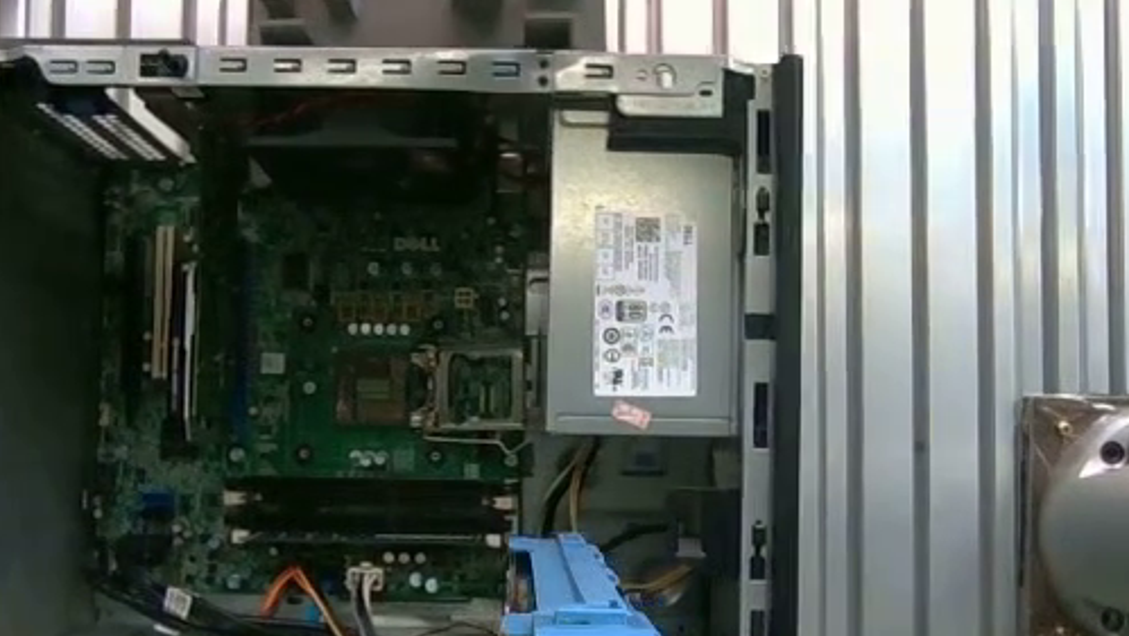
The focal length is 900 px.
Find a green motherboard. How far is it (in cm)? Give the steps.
Location: (313, 385)
Opposite edges: (103, 376), (525, 394)
Size in the image = √((525 − 103)² + (394 − 376)²) = 422 px
Real size ≈ 24.2 cm
Depth = focal length × real size ÷ size in the image = 900 × 24.2 ÷ 422 = 51.6 cm
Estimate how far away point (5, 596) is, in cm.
39.6
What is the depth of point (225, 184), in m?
0.478
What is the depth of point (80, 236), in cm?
48.1
